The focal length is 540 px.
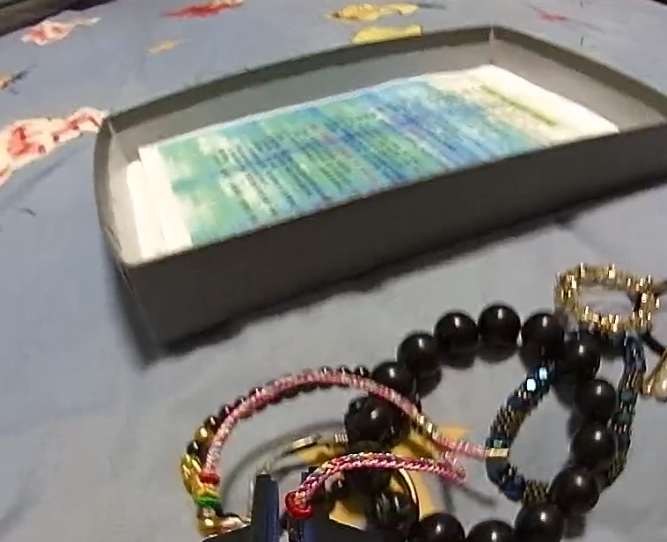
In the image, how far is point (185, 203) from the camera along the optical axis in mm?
267

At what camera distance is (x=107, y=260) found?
9.41 inches

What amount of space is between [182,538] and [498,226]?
170mm

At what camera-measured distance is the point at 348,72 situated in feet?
1.172

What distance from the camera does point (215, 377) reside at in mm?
173

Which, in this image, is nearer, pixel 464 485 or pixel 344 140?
pixel 464 485

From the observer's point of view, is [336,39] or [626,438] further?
[336,39]

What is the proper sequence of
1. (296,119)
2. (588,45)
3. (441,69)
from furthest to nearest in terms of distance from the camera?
(588,45) > (441,69) > (296,119)

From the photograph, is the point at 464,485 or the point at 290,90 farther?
the point at 290,90

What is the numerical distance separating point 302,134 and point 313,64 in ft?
0.202

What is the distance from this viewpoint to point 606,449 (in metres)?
0.135

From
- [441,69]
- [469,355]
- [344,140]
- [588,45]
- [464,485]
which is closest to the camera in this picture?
[464,485]

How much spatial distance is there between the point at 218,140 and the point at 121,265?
0.587 ft

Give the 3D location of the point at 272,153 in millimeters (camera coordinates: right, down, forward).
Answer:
(-34, -68, 304)

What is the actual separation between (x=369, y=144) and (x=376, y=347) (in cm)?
15.6

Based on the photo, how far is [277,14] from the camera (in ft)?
2.068

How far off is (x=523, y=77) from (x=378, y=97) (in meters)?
0.113

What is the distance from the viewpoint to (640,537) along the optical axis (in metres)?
0.124

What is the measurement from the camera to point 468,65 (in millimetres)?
386

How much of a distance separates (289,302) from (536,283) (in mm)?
94

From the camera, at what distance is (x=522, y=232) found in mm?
220

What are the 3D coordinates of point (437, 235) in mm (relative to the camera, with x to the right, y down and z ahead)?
(41, -14, 209)

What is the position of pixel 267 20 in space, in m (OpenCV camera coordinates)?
(-0.073, -0.306, 0.604)
